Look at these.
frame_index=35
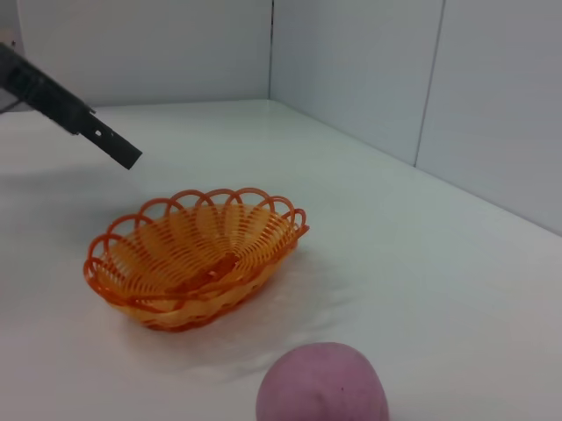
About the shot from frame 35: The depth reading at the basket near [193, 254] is 41.7 cm.
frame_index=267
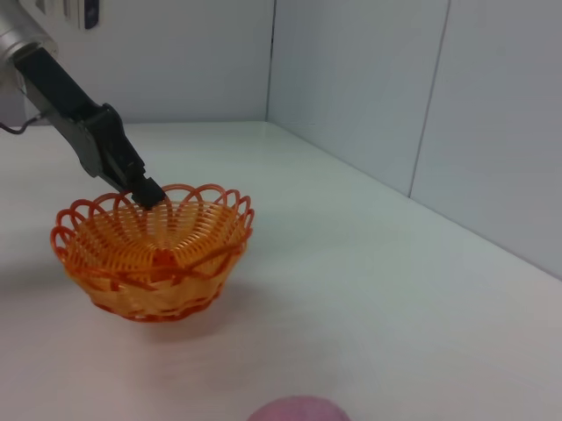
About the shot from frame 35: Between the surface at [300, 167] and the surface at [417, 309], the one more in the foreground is the surface at [417, 309].
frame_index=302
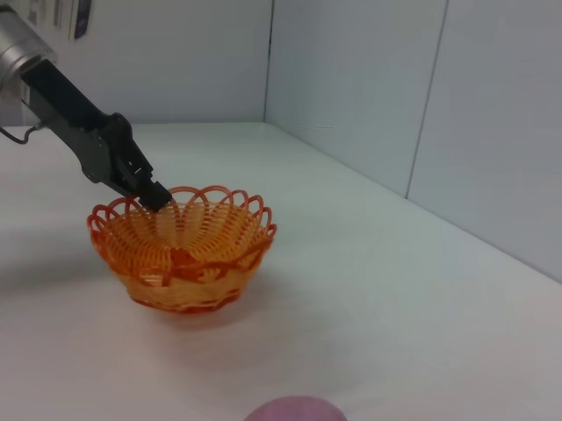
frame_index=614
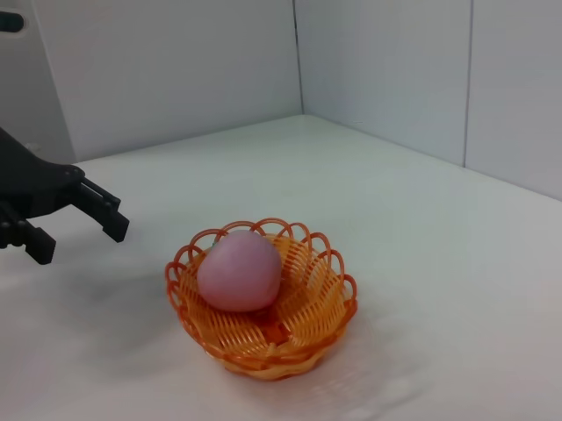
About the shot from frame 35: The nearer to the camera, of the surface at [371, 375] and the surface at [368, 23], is the surface at [371, 375].
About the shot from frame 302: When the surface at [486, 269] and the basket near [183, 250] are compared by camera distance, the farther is the surface at [486, 269].
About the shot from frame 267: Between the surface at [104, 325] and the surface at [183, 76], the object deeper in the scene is the surface at [183, 76].
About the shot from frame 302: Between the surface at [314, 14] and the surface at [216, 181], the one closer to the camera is the surface at [216, 181].
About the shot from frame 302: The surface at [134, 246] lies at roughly 40.3 cm from the camera.
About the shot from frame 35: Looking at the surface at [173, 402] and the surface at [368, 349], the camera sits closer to the surface at [173, 402].
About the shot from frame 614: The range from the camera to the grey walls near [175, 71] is 84.9 cm.
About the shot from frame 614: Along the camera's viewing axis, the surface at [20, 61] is 81.7 cm out.
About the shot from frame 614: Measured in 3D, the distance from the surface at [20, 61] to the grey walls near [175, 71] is 23.0 cm.
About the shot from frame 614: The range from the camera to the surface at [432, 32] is 62.7 cm.
